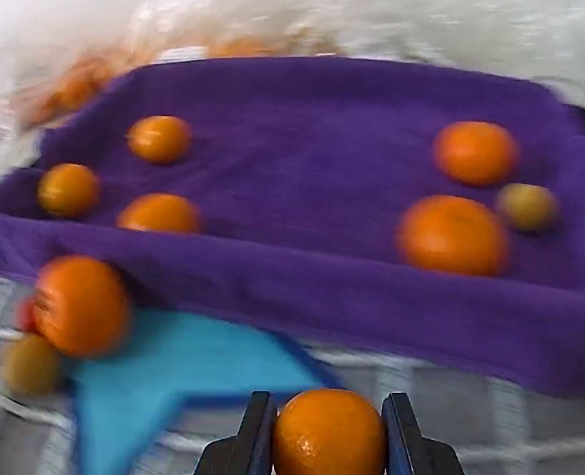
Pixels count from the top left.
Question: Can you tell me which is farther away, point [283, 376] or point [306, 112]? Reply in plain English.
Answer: Point [306, 112] is the farther one.

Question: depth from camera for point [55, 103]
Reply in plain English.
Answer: Roughly 0.391 m from the viewpoint.

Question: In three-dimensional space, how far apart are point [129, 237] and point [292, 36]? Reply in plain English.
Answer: Estimated: 0.283 m.

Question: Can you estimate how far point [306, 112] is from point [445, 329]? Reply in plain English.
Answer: It comes to 0.208 m.

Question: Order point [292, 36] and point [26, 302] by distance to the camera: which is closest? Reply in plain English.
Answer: Point [26, 302] is nearer.

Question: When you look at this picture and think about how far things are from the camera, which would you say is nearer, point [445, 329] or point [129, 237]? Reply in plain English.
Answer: Point [445, 329], it seems.

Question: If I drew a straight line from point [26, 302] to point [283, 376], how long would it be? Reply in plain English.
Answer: I get 0.123 m.

